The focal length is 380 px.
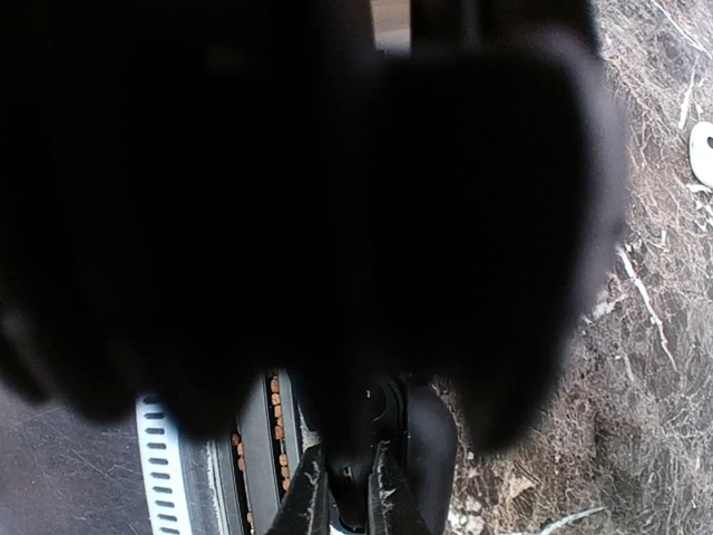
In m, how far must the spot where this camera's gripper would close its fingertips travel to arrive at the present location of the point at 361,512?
0.032

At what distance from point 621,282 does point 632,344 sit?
40mm

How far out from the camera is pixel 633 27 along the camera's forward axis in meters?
0.236

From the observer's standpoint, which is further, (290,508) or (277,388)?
(277,388)

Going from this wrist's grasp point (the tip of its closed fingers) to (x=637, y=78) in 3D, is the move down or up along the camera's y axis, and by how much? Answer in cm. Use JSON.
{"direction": "up", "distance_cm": 20.8}

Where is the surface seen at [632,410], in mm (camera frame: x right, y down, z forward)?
(173, 86, 175)

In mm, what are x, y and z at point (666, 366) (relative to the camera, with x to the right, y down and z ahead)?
(201, 61, 175)

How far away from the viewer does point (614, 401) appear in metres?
0.180

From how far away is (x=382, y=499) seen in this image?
6.6cm

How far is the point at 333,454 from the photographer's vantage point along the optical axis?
84 millimetres

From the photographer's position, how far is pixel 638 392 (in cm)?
17.7

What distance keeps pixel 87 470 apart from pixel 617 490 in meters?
0.385

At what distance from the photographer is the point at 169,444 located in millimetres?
227

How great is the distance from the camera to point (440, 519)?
8.4 centimetres

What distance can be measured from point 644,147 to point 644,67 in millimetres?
91

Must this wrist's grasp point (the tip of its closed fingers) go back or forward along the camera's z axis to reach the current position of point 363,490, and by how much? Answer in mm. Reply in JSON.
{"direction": "back", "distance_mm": 21}

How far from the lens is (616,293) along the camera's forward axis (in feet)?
0.639

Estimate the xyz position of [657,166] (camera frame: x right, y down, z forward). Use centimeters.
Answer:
(22.5, -7.4, 20.5)

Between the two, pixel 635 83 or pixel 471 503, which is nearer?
pixel 471 503

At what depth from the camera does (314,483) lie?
0.074m

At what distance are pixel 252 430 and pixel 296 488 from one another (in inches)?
6.65

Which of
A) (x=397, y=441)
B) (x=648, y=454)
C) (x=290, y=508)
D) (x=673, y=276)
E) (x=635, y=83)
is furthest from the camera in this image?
(x=635, y=83)

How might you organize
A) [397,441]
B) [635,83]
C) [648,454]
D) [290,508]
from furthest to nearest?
[635,83], [648,454], [397,441], [290,508]

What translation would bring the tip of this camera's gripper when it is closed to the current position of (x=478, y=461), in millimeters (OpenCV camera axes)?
(75, 58, 96)

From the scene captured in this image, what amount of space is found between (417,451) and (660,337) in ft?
0.676

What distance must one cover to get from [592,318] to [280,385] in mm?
196

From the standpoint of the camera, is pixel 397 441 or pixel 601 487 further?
pixel 601 487
